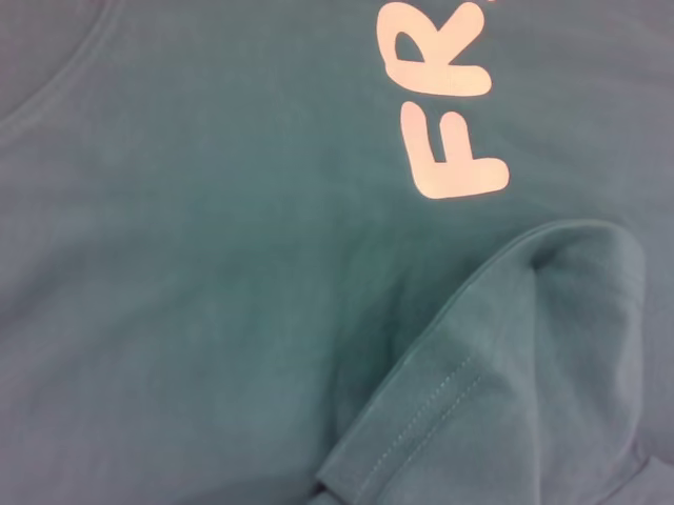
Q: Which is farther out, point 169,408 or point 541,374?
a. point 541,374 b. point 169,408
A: a
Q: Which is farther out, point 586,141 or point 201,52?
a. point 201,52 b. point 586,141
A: b
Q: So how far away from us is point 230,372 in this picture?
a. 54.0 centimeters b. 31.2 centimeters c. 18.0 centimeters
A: c
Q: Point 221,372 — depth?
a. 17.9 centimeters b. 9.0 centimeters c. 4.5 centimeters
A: a
